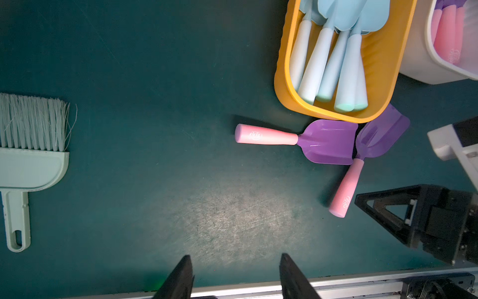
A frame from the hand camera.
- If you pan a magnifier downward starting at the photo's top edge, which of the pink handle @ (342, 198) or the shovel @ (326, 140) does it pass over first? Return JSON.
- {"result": "the shovel"}
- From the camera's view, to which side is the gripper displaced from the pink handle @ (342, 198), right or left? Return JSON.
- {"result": "left"}
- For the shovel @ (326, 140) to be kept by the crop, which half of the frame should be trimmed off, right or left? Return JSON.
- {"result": "left"}
